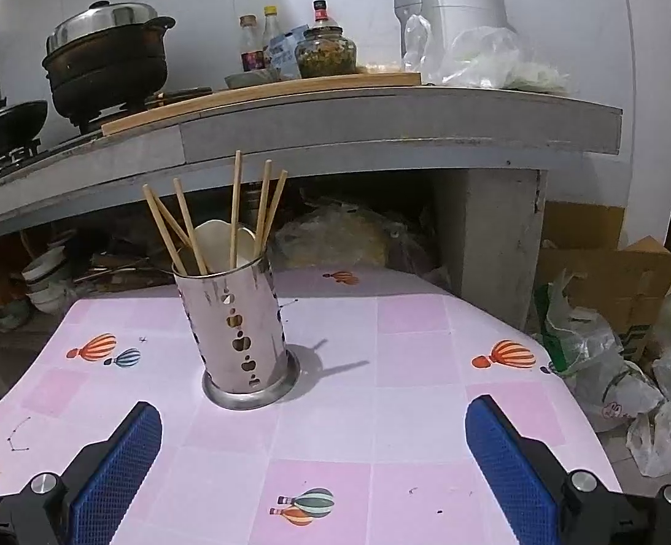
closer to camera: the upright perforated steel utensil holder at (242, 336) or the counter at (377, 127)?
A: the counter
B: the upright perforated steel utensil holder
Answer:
B: the upright perforated steel utensil holder
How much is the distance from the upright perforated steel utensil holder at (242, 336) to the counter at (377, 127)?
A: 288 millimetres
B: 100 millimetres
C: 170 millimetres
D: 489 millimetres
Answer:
A: 288 millimetres
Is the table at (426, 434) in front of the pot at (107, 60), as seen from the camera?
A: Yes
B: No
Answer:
A: Yes
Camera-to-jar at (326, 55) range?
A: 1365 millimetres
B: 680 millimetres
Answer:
B: 680 millimetres
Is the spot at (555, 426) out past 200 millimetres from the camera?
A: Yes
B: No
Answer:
A: Yes
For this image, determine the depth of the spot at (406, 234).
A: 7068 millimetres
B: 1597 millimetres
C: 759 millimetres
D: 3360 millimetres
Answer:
C: 759 millimetres
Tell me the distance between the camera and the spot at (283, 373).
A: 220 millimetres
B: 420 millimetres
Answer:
B: 420 millimetres
